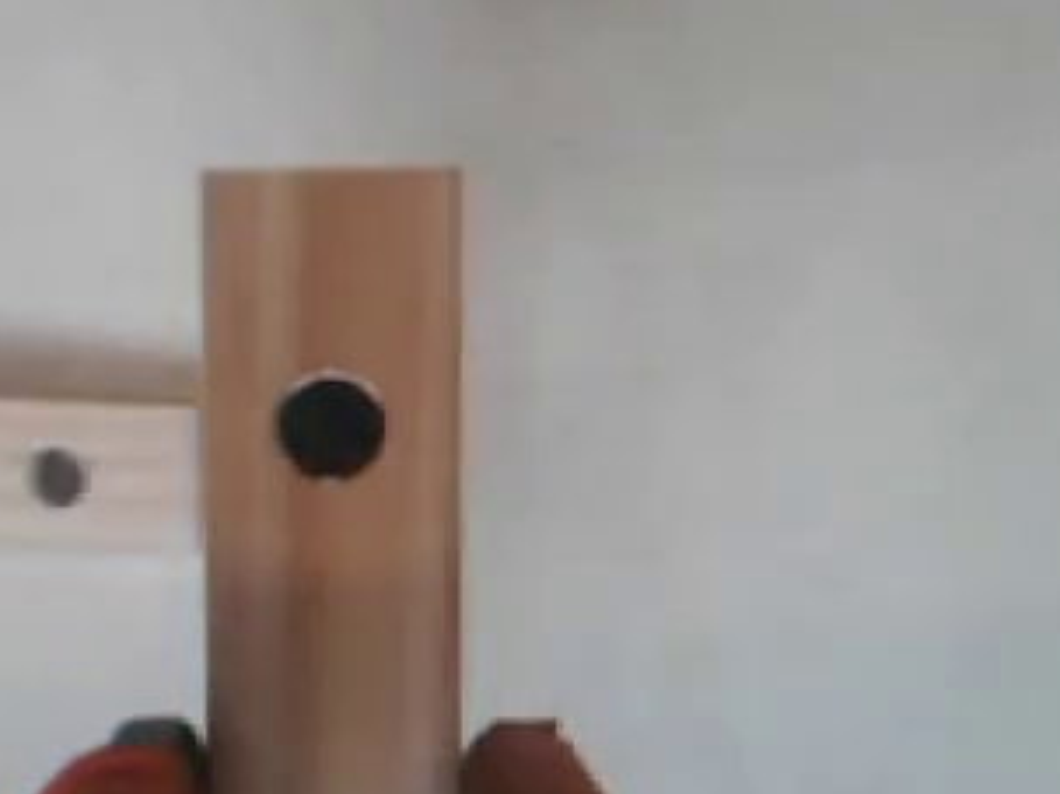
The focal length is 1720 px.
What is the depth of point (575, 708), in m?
0.200
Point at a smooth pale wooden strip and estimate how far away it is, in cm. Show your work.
Location: (334, 271)
Edges: (210, 737), (455, 738)
Size in pixels = √((455 - 210)² + (738 - 737)²) = 245 px
Physical size ≈ 1.5 cm
Distance from the camera = focal length × physical size / size in pixels = 1720 × 1.5 / 245 = 10.5 cm
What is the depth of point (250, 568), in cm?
10.4
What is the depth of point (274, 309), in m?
0.102
